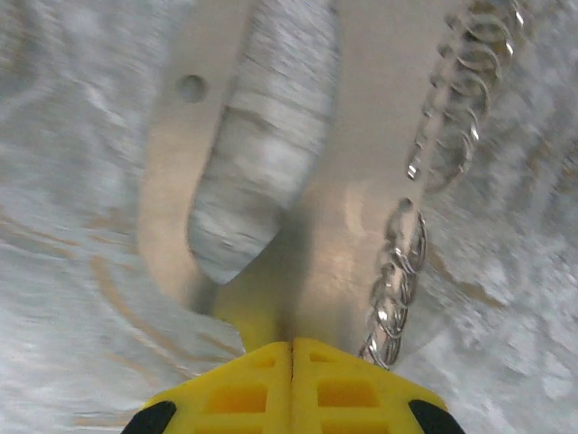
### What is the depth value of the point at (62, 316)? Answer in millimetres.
About 113 millimetres from the camera.

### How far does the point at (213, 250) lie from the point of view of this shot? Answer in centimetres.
It's roughly 11.7 centimetres from the lens.

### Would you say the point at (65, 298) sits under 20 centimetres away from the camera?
yep

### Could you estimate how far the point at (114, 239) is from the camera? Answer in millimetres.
It's roughly 114 millimetres from the lens.

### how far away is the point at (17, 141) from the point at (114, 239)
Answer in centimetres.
They're about 4.0 centimetres apart.

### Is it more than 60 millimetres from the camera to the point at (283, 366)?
yep

